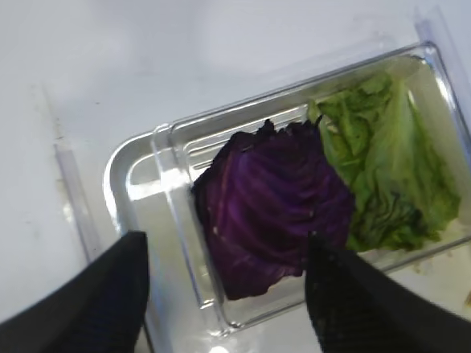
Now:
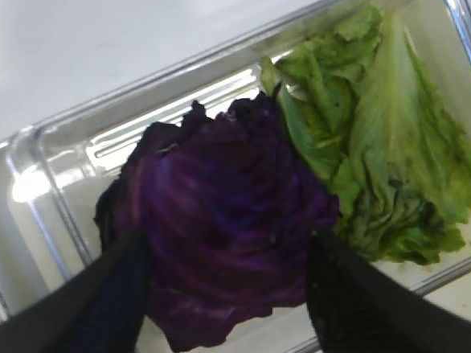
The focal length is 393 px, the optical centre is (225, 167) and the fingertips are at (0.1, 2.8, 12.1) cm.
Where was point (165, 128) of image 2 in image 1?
[246, 135]
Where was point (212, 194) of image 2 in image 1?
[274, 180]
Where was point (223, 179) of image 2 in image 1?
[281, 171]
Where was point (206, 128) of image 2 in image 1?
[272, 137]
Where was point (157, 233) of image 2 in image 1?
[234, 203]
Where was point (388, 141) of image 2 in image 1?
[392, 164]
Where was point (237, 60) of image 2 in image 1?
[292, 100]
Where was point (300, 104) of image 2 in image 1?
[332, 135]
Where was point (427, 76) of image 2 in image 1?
[421, 123]
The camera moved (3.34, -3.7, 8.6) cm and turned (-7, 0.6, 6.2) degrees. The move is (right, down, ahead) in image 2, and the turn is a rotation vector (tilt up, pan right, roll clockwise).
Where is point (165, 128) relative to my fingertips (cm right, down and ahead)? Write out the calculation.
Same point in image 1: (246, 135)
Lens distortion: small
With the camera's turn undone = (246, 135) rotated by (7, -0.6, -6.2) degrees = (236, 84)
Disparity in x = 236 − 165 = 71 px
Pixels from centre = 236 − 225 = 11 px
Depth = (focal length × move right − pixels from centre × move ahead) ÷ disparity = (393 × 3.34 − 11 × 8.6) ÷ 71 = (1312.62 − 94.6) ÷ 71 = 1218.02 ÷ 71 = 17.2 cm
Right of the camera = (x − centre x) × depth ÷ focal length = (165 − 225) × 17.2 ÷ 393 = -2.6 cm
Down from the camera = (y − centre y) × depth ÷ focal length = (128 − 167) × 17.2 ÷ 393 = -1.7 cm
Offset = (right, down, depth) − fingertips = (-2.6, -1.7, 17.2) − (0.1, 2.8, 12.1) = (-2.7, -4.5, 5.1) cm
Would closing now pinch that exact spot? no
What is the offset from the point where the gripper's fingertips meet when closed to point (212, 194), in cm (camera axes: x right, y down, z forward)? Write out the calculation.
Same point in image 1: (274, 180)
Lens distortion: small
With the camera's turn undone = (274, 180) rotated by (7, -0.6, -6.2) degrees = (269, 127)
Disparity in y = 127 − 194 = -67 px
Pixels from centre = 127 − 167 = -40 px
Depth = (focal length × move down − pixels from centre × move ahead) ÷ disparity = (393 × (-3.7) − (-40) × 8.6) ÷ (-67) = (-1454.1 − (-344)) ÷ (-67) = -1110.1 ÷ (-67) = 16.6 cm
Right of the camera = (x − centre x) × depth ÷ focal length = (212 − 225) × 16.6 ÷ 393 = -0.5 cm
Down from the camera = (y − centre y) × depth ÷ focal length = (194 − 167) × 16.6 ÷ 393 = 1.1 cm
Offset = (right, down, depth) − fingertips = (-0.5, 1.1, 16.6) − (0.1, 2.8, 12.1) = (-0.6, -1.7, 4.5) cm
Would closing now pinch that exact spot? no
